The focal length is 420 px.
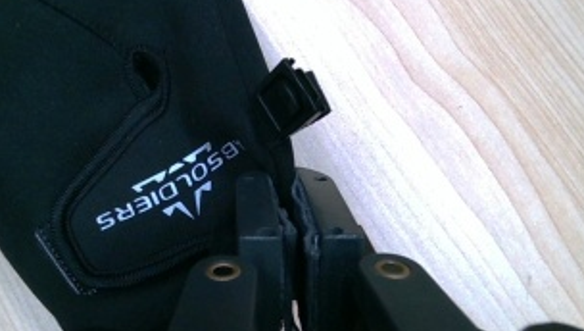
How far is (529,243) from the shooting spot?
0.186 metres

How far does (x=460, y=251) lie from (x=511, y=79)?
81mm

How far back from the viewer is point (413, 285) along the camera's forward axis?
7.1cm

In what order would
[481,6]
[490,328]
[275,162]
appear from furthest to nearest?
1. [481,6]
2. [490,328]
3. [275,162]

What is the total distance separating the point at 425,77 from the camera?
189 millimetres

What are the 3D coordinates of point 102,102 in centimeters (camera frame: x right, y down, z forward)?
(-6.0, -2.0, 12.5)

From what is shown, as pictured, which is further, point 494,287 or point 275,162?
point 494,287

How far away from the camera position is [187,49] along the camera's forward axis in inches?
5.07

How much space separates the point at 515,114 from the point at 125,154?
16.6cm

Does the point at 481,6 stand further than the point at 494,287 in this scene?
Yes

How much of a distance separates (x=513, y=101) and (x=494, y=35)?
0.101 ft

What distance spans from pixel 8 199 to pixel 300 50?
123 millimetres

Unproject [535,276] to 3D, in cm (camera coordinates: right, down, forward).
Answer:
(10.0, 4.6, 18.4)

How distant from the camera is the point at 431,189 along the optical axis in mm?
180

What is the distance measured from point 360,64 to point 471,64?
0.168 ft

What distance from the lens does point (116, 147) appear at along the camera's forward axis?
11.9 centimetres

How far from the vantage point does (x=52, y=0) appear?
132 millimetres

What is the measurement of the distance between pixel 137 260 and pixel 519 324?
15.5 cm

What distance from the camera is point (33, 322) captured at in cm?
13.7

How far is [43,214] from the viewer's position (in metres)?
0.118

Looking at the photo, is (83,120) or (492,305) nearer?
(83,120)

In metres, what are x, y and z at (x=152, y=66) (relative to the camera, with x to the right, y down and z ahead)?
(-0.045, -0.032, 0.130)

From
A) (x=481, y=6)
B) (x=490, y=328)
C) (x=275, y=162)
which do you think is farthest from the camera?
(x=481, y=6)
